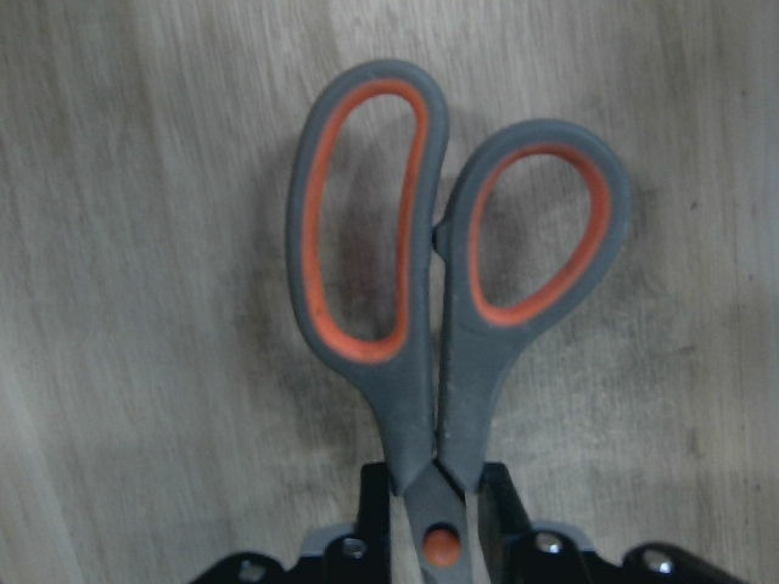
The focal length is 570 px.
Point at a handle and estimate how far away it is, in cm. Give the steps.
Position in the image: (387, 368)
Endpoints: (289, 271), (427, 278)
Apparent span = √((427 − 289)² + (278 − 271)²) = 138 px
Physical span ≈ 3.5 cm
Distance from the camera = focal length × physical span / apparent span = 570 × 3.5 / 138 = 14.5 cm
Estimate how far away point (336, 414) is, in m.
0.168
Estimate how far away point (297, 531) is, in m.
0.174
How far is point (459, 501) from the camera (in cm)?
14.5
